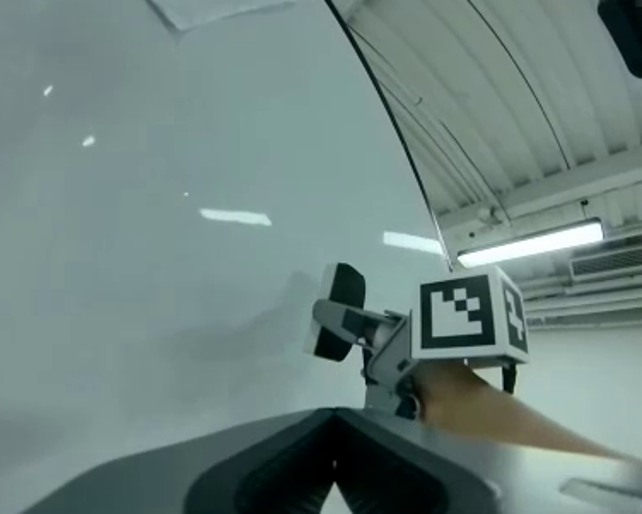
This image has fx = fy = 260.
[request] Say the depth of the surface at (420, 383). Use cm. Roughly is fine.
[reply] It's 19 cm away.
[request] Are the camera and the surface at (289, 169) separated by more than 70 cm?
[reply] no
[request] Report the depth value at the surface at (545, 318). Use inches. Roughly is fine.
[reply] Approximately 73 in.
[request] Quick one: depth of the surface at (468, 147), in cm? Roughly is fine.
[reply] Estimated at 148 cm.
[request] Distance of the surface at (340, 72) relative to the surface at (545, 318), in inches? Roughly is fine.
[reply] They're about 105 in apart.
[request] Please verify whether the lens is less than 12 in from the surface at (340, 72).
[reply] no
